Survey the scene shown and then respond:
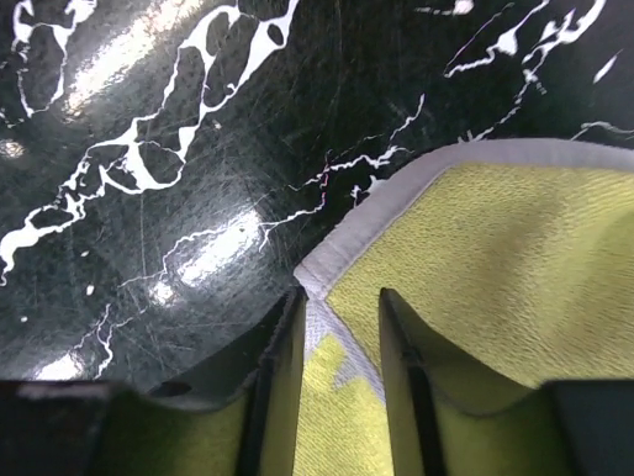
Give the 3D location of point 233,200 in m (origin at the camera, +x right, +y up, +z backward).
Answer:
(-0.031, 0.014, -0.185)

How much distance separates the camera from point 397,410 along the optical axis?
94 millimetres

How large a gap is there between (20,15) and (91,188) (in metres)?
0.06

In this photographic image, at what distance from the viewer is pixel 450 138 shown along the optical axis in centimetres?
17.9

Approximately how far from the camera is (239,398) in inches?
2.65

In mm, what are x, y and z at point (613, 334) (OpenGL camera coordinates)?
(82, -27, -128)

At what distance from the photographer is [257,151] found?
0.18m

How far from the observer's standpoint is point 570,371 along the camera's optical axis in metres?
0.13

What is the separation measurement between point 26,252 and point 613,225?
211 millimetres

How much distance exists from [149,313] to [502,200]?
0.468ft

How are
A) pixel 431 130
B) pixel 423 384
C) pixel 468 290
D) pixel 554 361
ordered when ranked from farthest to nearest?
pixel 431 130 > pixel 468 290 > pixel 554 361 > pixel 423 384

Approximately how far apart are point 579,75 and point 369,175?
0.09 meters

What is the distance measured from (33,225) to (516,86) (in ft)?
0.61

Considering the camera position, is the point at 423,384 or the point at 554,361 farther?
the point at 554,361

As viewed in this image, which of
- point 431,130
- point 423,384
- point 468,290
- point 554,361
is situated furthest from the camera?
point 431,130

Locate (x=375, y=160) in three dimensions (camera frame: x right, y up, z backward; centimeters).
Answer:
(2.2, 2.9, -18.1)

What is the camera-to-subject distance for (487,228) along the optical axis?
158 millimetres

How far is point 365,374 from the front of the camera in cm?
17.8

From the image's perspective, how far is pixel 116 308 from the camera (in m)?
0.20

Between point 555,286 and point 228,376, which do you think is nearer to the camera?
point 228,376

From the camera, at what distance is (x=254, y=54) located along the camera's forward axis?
0.17 metres

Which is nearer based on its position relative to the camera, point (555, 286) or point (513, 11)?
point (555, 286)

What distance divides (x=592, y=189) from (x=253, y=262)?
124 millimetres
